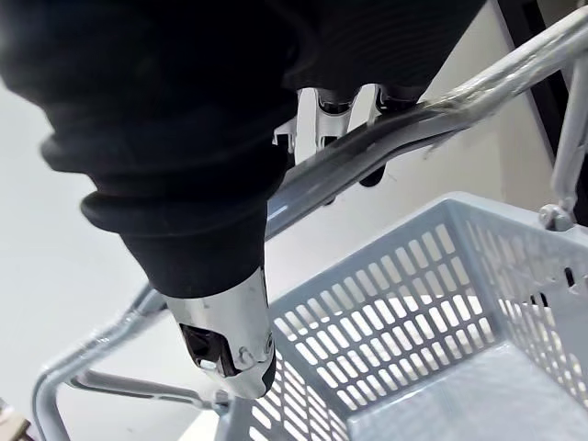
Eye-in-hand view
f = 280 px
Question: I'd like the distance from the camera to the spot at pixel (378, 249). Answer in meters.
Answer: 0.28 meters.

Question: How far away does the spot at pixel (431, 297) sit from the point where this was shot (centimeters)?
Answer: 30 centimeters.

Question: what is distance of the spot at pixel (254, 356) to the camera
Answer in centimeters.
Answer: 9 centimeters.

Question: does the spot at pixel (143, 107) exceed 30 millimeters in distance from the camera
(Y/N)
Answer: Y.

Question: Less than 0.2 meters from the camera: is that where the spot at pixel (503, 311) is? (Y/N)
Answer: N.

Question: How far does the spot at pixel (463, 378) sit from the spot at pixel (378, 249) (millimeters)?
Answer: 175 millimeters.

